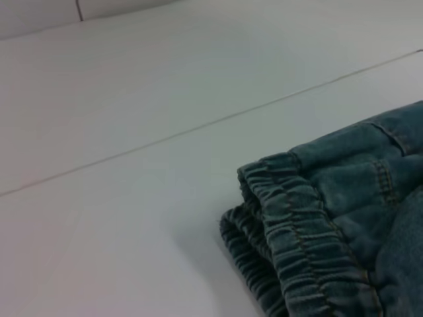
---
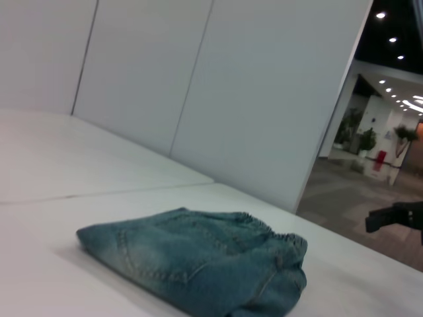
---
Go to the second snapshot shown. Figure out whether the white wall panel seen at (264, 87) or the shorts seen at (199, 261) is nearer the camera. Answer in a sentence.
Of the shorts seen at (199, 261) and the white wall panel seen at (264, 87), the lower depth value goes to the shorts.
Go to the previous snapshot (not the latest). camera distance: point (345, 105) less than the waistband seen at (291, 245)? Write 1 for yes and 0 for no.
0
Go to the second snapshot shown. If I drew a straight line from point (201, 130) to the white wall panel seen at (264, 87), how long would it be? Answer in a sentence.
The white wall panel seen at (264, 87) lies at a distance from point (201, 130) of about 0.211 m.
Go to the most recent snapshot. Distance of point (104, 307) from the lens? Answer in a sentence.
The estimated depth of point (104, 307) from the camera is 0.380 m.
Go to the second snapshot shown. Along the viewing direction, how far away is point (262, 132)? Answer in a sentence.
The distance from the camera to point (262, 132) is 1.019 m.
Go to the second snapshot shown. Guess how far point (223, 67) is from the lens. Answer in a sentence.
Along the camera's viewing axis, point (223, 67) is 1.073 m out.
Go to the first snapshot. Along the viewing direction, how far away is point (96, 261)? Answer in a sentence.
Point (96, 261) sits 0.269 m from the camera.
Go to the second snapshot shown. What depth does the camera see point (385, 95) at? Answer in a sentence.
The camera sees point (385, 95) at a depth of 5.218 m.
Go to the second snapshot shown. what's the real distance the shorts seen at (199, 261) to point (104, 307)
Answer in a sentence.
The shorts seen at (199, 261) and point (104, 307) are 0.109 m apart.
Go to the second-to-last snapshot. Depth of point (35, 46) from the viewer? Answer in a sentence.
Measured from the camera, point (35, 46) is 0.751 m away.
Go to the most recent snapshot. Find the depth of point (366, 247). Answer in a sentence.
The camera is separated from point (366, 247) by 0.837 m.
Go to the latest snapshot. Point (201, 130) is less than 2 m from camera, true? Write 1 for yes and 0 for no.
1
